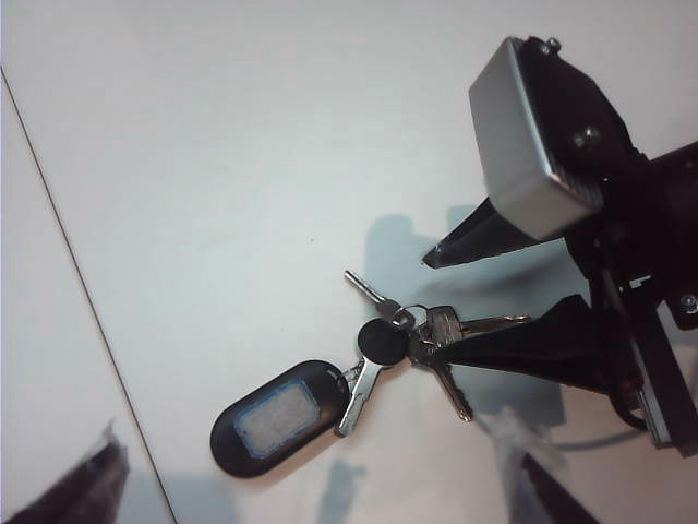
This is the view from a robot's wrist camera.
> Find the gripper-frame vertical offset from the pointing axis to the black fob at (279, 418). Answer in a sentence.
You'd move 9.6 cm down.
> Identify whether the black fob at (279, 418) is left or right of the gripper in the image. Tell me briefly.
Going by the photo, left.
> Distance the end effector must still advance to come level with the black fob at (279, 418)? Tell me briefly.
Still 10.3 cm.
